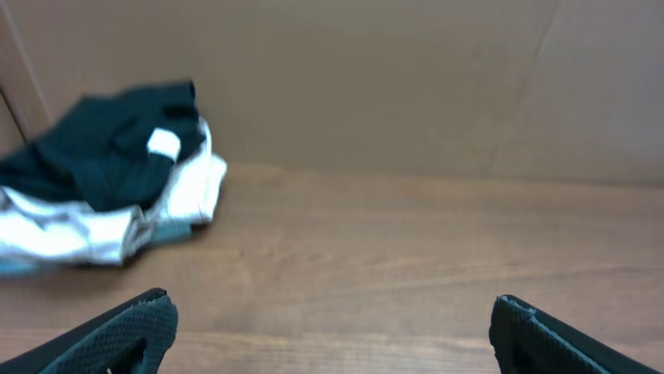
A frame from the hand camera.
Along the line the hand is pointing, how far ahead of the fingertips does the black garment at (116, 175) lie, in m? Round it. 0.25m
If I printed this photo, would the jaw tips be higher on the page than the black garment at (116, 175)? no
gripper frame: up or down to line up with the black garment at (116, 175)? down
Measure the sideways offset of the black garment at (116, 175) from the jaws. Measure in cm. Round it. left 23cm
